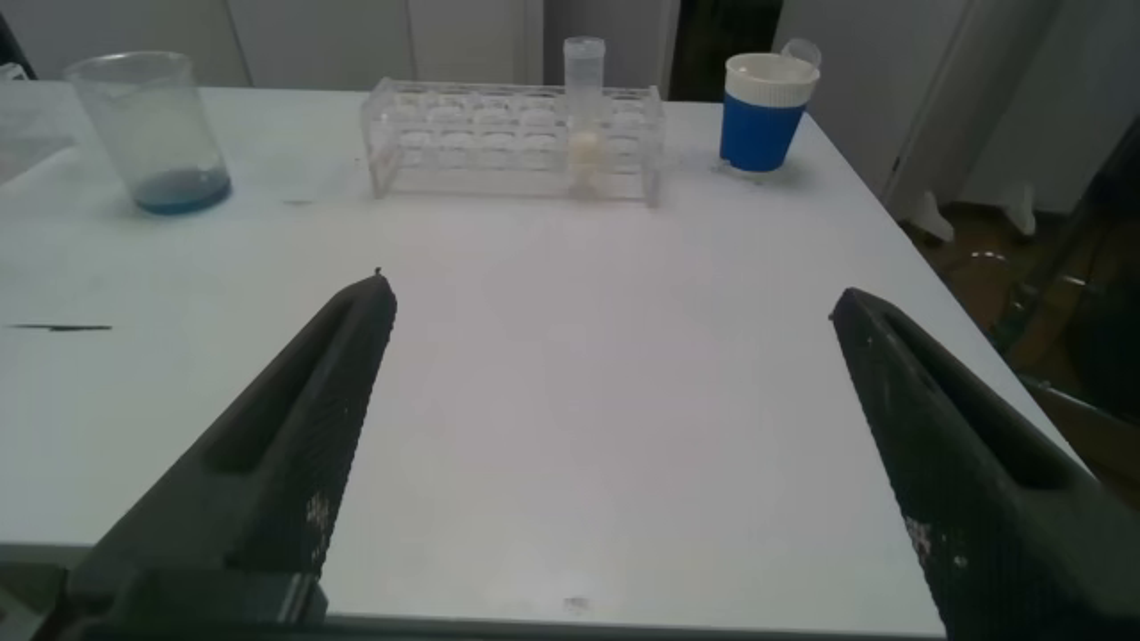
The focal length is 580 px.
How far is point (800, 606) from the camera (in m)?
0.24
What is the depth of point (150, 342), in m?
0.35
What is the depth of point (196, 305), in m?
0.38
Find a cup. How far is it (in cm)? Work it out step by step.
Pixel: (136, 89)
Edge pixels: (122, 53), (175, 212)
Size in pixels = sqrt((175 - 122)^2 + (212 - 53)^2) = 168 px
Real size: about 12.0 cm
Distance from the camera = focal length * real size / size in pixels = 580 * 12.0 / 168 = 41.4 cm
